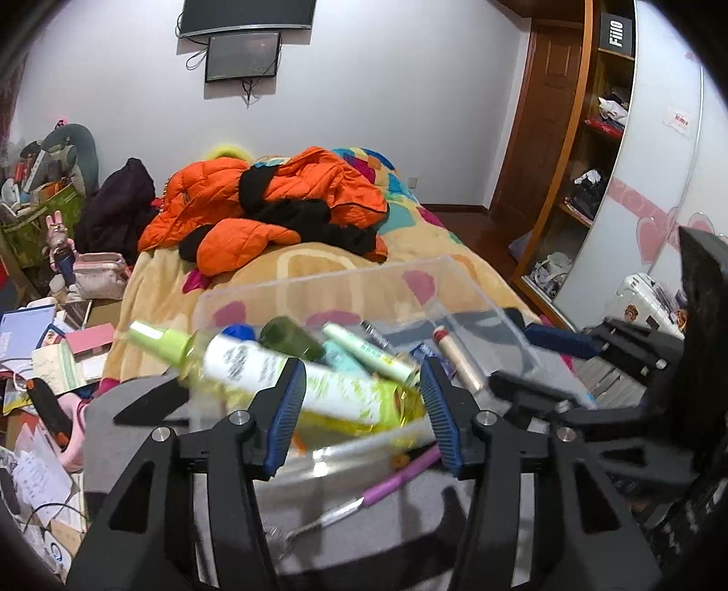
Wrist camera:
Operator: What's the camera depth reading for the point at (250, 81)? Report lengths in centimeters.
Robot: Depth: 111.3 centimetres.
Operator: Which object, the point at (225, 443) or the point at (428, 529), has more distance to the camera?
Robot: That would be the point at (428, 529).
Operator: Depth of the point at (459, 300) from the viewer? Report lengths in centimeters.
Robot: The camera is 28.2 centimetres from the point at (459, 300).
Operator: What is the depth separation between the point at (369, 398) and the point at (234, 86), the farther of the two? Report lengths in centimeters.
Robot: The point at (234, 86) is 91.1 centimetres farther back.
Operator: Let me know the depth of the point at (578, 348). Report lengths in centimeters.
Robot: It's roughly 14.2 centimetres from the lens.
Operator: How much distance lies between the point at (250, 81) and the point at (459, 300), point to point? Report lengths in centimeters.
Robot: Roughly 161.1 centimetres.
